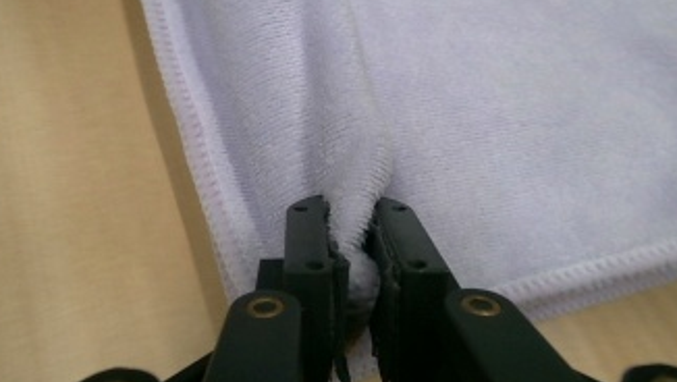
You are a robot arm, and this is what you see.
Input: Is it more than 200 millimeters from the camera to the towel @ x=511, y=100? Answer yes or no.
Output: no
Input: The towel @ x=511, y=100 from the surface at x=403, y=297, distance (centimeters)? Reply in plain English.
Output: The real-world distance between the towel @ x=511, y=100 and the surface at x=403, y=297 is approximately 11.9 centimeters.
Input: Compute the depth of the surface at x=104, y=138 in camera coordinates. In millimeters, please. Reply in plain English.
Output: From the lens, the surface at x=104, y=138 is about 148 millimeters away.
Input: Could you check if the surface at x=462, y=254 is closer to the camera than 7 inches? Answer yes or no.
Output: yes
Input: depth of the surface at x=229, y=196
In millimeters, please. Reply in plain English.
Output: From the viewpoint of this photo, the surface at x=229, y=196 is 108 millimeters away.
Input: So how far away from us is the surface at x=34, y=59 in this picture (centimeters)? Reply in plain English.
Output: In this image, the depth of the surface at x=34, y=59 is roughly 15.3 centimeters.
